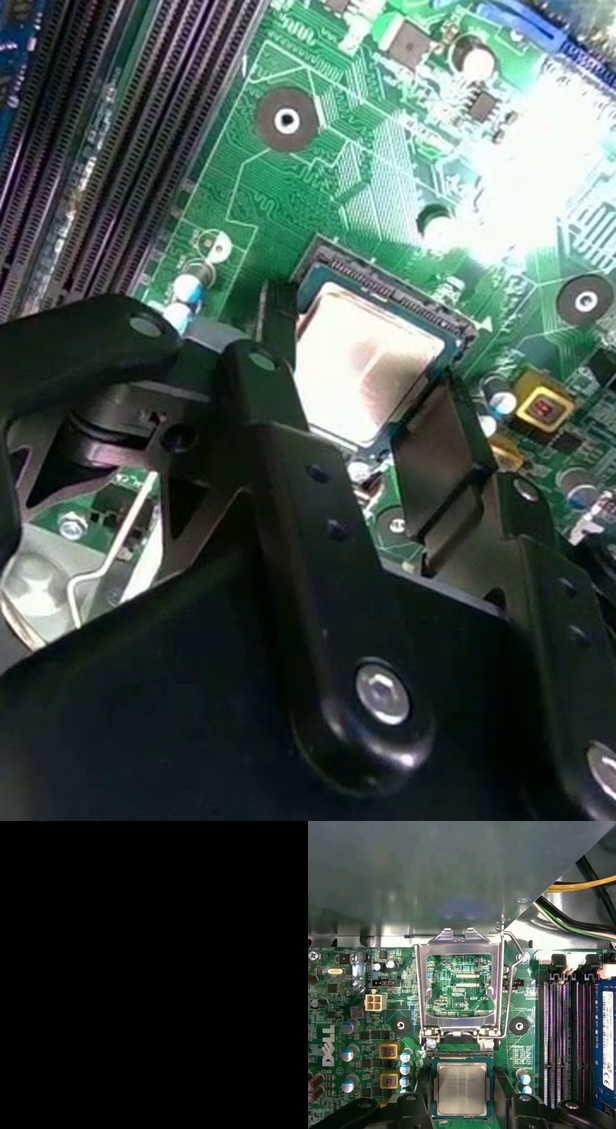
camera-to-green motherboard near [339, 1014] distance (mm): 157
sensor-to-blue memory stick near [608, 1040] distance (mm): 144
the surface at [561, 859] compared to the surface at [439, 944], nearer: surface at [561, 859]
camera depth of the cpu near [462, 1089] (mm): 152
